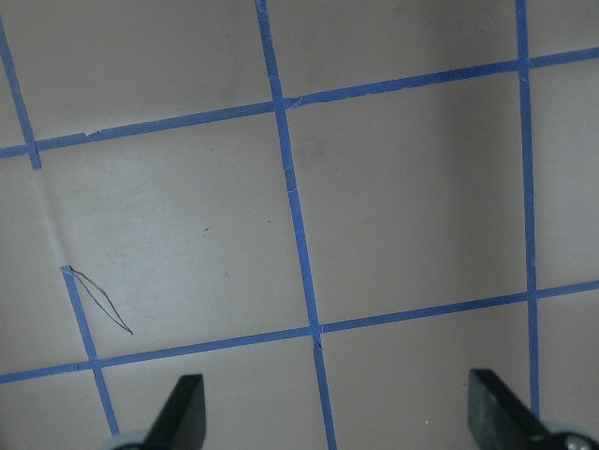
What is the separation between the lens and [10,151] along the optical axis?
426 millimetres

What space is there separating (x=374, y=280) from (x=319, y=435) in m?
0.199

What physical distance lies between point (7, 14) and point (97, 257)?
0.242 meters

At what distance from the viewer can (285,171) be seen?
43.7cm

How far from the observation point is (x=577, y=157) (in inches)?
17.33

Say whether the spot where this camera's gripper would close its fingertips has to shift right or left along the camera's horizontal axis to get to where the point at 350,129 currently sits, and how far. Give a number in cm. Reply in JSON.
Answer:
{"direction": "right", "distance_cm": 3.7}

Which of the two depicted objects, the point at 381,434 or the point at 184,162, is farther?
the point at 381,434

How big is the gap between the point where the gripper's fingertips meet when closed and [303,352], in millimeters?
334

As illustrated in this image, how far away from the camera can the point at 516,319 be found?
480 mm

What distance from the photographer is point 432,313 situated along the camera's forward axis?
0.476 m

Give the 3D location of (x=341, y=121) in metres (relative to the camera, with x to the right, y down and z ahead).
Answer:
(0.039, -0.102, 0.427)

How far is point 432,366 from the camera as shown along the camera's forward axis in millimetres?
491

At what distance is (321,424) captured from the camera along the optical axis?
19.89 inches

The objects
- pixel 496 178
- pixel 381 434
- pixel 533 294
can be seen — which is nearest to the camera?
pixel 496 178

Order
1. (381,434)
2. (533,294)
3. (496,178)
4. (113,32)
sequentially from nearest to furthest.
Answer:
(113,32), (496,178), (533,294), (381,434)

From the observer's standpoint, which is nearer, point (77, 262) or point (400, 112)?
point (400, 112)

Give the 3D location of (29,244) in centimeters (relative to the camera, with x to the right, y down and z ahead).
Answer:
(-28.1, 2.0, 44.8)

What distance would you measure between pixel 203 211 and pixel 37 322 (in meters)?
0.220

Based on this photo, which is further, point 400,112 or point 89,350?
point 89,350

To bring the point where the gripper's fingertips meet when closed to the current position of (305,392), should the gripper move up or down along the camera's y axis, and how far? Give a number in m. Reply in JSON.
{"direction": "down", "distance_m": 0.132}

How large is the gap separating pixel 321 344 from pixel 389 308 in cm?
8.5

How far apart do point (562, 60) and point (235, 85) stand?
316 mm

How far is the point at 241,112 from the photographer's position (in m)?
0.423

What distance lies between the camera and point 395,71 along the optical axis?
417 millimetres

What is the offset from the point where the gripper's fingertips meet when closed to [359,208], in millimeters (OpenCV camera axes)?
(48, -75, 287)

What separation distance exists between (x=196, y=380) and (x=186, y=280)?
333 millimetres

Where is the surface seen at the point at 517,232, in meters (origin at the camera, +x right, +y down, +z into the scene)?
(0.226, 0.007, 0.457)
